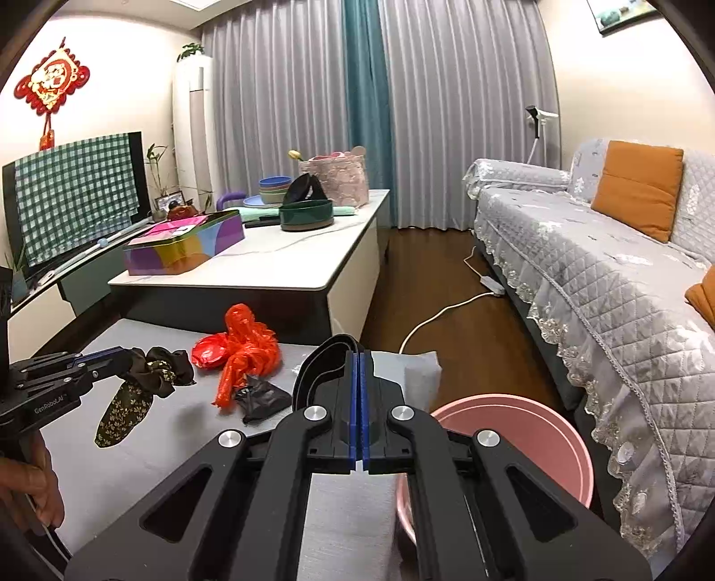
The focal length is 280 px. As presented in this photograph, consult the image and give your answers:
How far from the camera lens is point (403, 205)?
83.74 inches

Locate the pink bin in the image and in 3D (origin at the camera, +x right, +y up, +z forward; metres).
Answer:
(527, 442), at (0.254, -0.222, 0.307)

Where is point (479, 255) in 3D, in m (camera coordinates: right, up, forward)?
(0.764, 0.239, 1.588)

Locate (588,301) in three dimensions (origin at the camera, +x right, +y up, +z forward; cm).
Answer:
(50.1, -1.6, 43.9)

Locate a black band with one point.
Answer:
(312, 371)

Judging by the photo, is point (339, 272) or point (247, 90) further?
point (247, 90)

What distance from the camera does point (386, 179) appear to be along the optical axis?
2.020 metres

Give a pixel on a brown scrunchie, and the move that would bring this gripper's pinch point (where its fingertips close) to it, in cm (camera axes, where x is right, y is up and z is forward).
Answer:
[154, 373], offset (-17.4, -3.1, 5.0)

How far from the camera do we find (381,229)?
1071 millimetres

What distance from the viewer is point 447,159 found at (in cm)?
187.3

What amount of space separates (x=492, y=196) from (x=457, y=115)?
101.7 centimetres

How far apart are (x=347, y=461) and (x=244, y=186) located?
2584mm

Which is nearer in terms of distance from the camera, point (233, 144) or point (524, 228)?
point (524, 228)

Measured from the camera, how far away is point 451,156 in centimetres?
185.5

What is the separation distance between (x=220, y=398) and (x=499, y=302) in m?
1.119

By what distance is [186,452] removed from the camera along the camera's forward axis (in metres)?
0.235

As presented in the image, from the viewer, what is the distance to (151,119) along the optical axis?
1.343 m

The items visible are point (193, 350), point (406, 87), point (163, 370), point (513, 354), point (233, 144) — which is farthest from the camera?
point (233, 144)

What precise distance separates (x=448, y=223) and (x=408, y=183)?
1.506ft

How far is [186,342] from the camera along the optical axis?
430 mm
